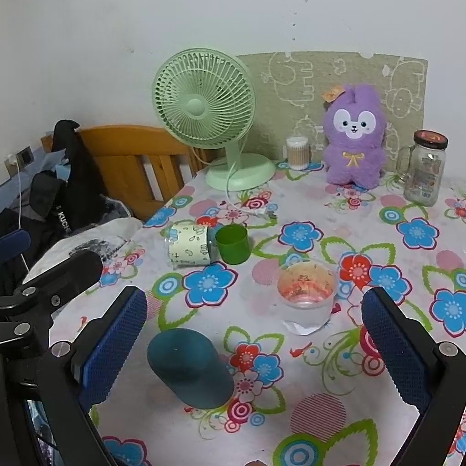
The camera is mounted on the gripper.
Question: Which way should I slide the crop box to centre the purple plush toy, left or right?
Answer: right

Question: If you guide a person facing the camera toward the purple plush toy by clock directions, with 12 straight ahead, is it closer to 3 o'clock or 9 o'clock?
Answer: 9 o'clock

